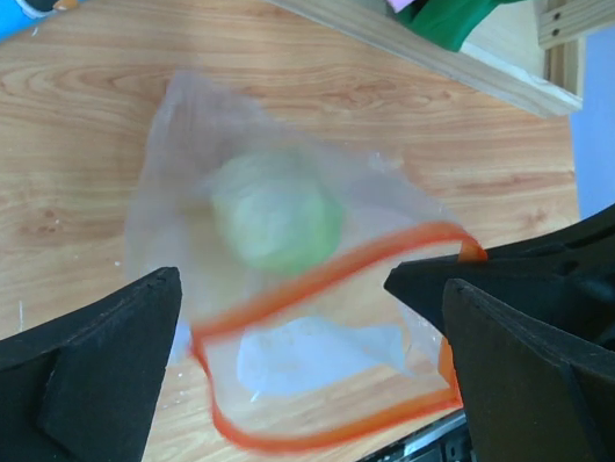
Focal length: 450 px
The 3D distance between the spot at (127, 148) and the spot at (93, 395) comes to 29 cm.
The depth of the spot at (250, 21) is 40 cm.
Ranking the spot at (288, 58) and the spot at (127, 148) by depth, the farther comes out as the spot at (288, 58).
The estimated depth of the spot at (519, 226) from the camera is 60 cm.
The spot at (578, 360) appears at a camera distance of 8 cm.
